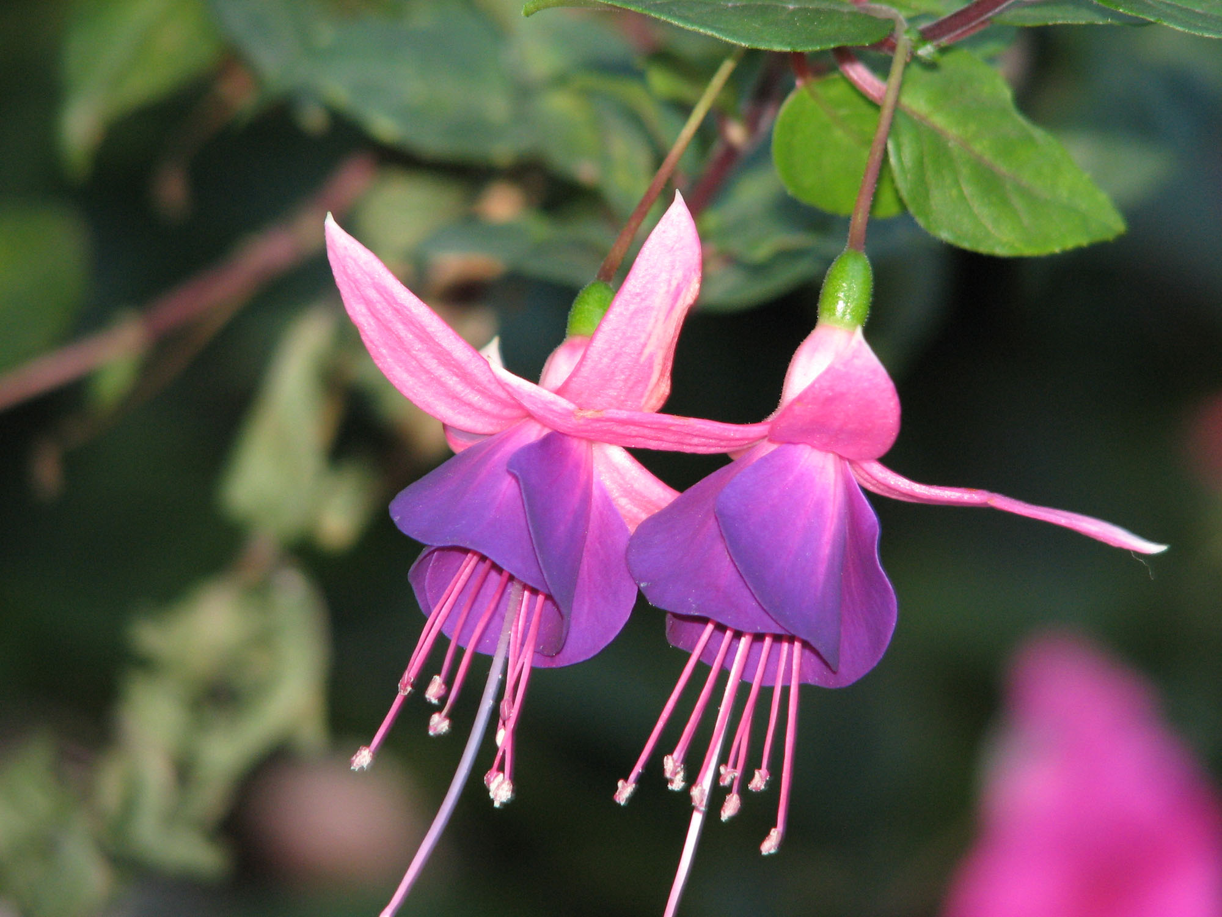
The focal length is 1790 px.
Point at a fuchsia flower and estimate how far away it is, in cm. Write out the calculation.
Location: (531, 471)
Opposite edges: (497, 803), (678, 202)
Size in the image = √((678 − 497)² + (803 − 202)²) = 628 px
Actual size ≈ 6.1 cm
Distance = focal length × actual size / size in the image = 1790 × 6.1 / 628 = 17.4 cm
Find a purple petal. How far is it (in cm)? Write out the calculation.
Location: (574, 543)
Opposite edges: (550, 433), (599, 648)
Size in the image = √((599 − 550)² + (648 − 433)²) = 221 px
Actual size ≈ 2.2 cm
Distance = focal length × actual size / size in the image = 1790 × 2.2 / 221 = 17.8 cm
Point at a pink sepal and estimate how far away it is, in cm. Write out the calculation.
Location: (996, 500)
Opposite edges: (854, 473), (1164, 546)
Size in the image = √((1164 − 854)² + (546 − 473)²) = 318 px
Actual size ≈ 3.0 cm
Distance = focal length × actual size / size in the image = 1790 × 3.0 / 318 = 16.9 cm
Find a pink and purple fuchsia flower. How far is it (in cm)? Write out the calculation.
Location: (790, 550)
Opposite edges: (693, 804), (864, 257)
Size in the image = √((864 − 693)² + (804 − 257)²) = 573 px
Actual size ≈ 5.5 cm
Distance = focal length × actual size / size in the image = 1790 × 5.5 / 573 = 17.2 cm
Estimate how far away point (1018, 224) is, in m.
0.18
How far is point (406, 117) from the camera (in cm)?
25.2
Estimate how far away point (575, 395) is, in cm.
17.4
